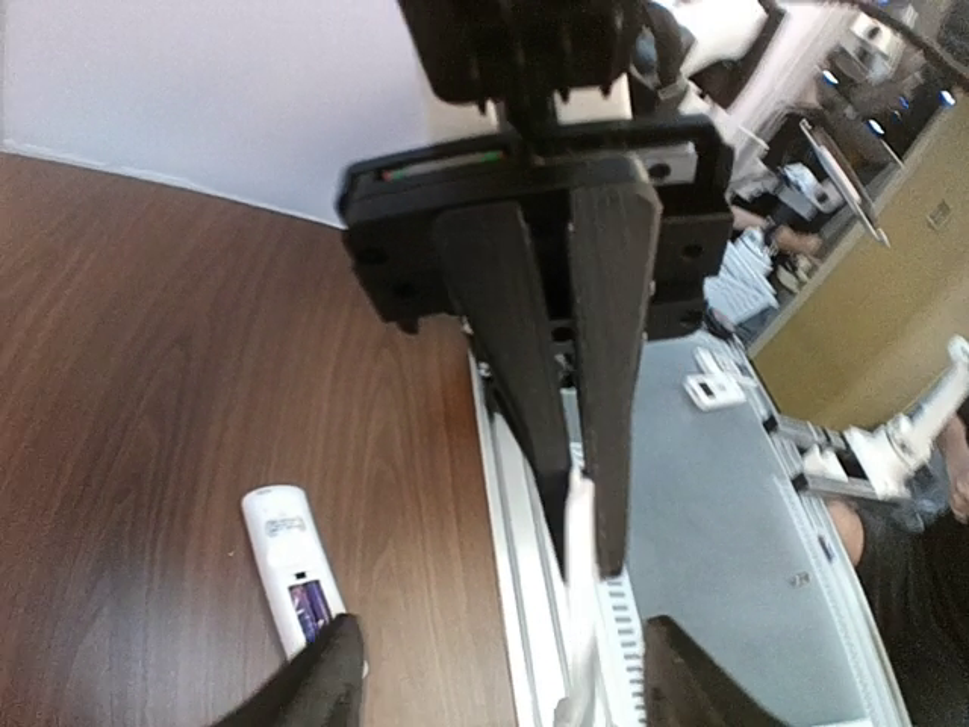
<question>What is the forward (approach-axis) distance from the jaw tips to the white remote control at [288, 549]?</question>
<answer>158 mm</answer>
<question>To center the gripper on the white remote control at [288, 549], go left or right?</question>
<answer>Left</answer>
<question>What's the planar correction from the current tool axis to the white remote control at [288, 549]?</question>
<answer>Left: 135 mm; down: 131 mm</answer>
